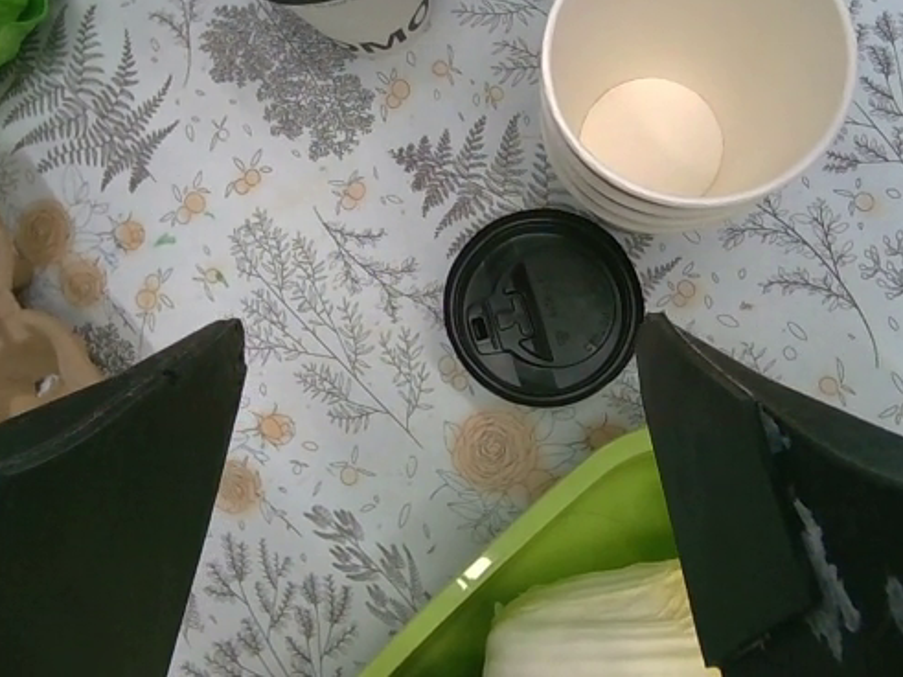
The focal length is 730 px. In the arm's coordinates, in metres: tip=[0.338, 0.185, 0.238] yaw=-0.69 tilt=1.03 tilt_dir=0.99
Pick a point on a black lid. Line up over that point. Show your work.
Black lid: at (543, 295)
Where the gripper would land: (519, 346)
Gap right in the picture ~ 0.012 m
Gap up in the picture ~ 0.024 m
Picture right, in the arm's axes = (cos(yaw), sin(yaw)) = (cos(-0.69), sin(-0.69)) = (0.771, -0.637)
Picture up, in the arm's axes = (-sin(yaw), cos(yaw)) = (0.637, 0.771)
Move = gap right * picture right + gap up * picture up = 0.012 * (0.771, -0.637) + 0.024 * (0.637, 0.771) = (0.025, 0.011) m
Goal = tip + move = (0.338, 0.185) + (0.025, 0.011) = (0.363, 0.196) m
Length of the move = sqrt(0.025**2 + 0.011**2) = 0.027 m
Lined up before moving (within 0.02 m)? 0.027 >= 0.02, so no
